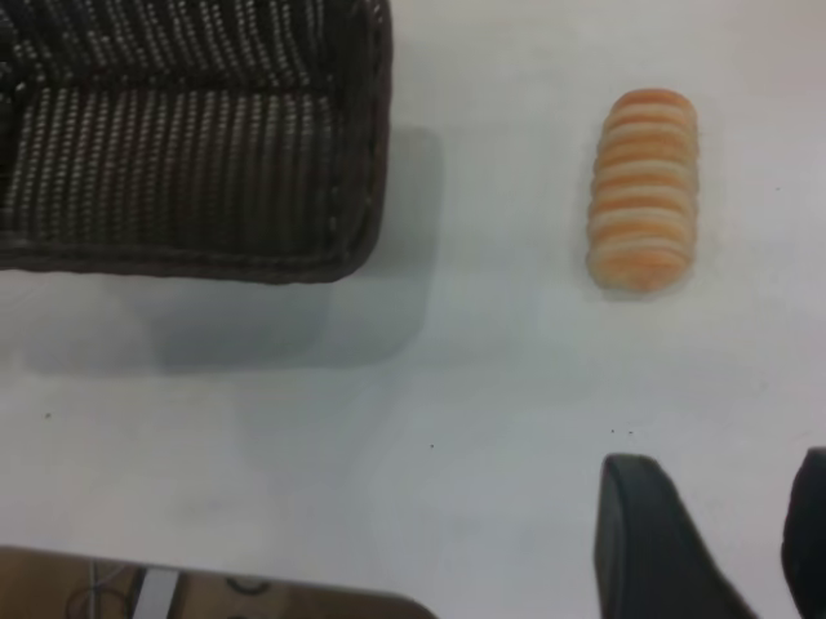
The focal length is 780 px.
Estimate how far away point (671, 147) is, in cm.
48.9
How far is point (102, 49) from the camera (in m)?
0.56
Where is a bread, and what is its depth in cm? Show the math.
Location: (644, 190)
Opposite edges: (589, 188), (698, 193)
Apparent size = √((698 - 589)² + (193 - 188)²) = 109 px
Physical size ≈ 6.5 cm
Depth = focal length · physical size / apparent size = 780 · 6.5 / 109 = 46.5 cm
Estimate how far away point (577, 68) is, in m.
0.58
